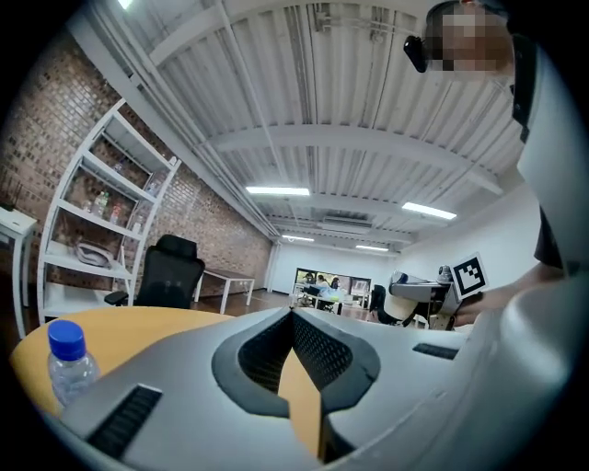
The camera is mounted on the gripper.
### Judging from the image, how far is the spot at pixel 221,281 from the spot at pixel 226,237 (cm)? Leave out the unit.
114

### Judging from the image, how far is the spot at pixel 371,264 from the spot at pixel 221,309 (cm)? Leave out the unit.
521

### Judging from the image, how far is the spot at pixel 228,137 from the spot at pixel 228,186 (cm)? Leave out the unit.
112

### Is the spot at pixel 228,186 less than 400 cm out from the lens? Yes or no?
yes

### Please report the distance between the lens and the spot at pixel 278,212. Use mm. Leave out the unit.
4806

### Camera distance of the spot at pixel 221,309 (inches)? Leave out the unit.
89

